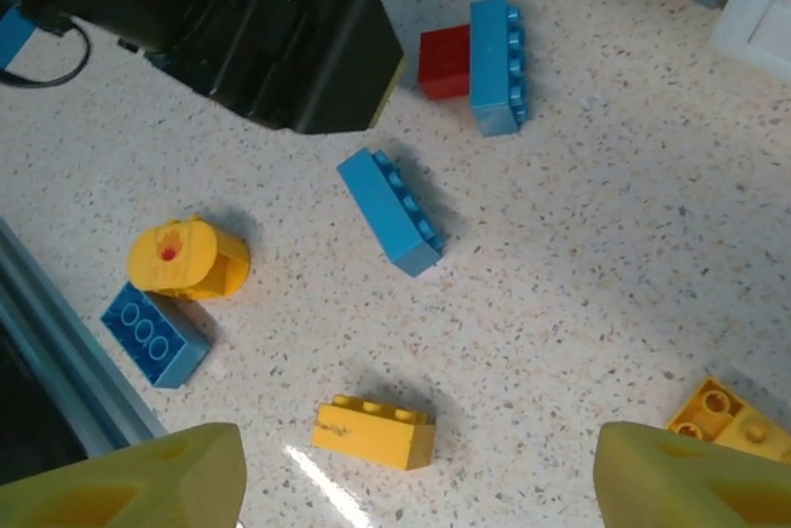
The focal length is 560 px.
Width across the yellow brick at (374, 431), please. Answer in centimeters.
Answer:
2.5 cm
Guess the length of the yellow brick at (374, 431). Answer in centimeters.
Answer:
5.5 cm
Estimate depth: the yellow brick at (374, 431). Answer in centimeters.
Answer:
24.4 cm
